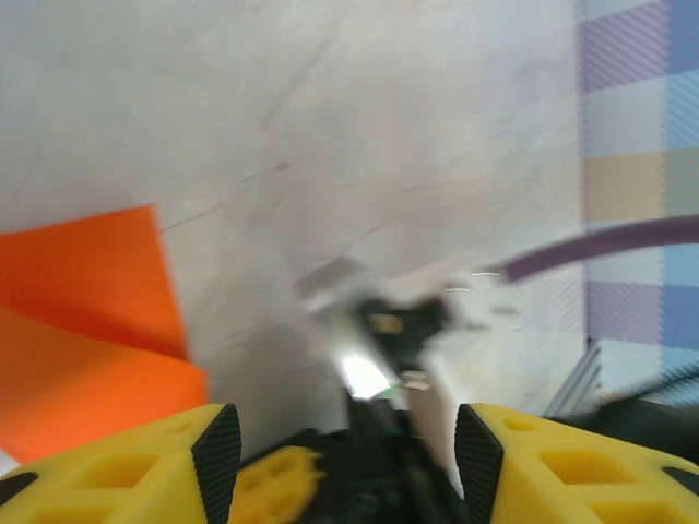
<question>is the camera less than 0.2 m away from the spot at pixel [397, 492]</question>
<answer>yes</answer>
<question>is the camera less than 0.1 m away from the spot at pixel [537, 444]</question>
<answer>yes</answer>
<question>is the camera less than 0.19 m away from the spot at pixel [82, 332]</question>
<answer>yes</answer>
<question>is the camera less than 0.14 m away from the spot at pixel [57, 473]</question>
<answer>yes</answer>
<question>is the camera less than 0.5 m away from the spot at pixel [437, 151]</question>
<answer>yes</answer>
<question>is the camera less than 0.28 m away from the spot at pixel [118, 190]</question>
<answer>yes</answer>
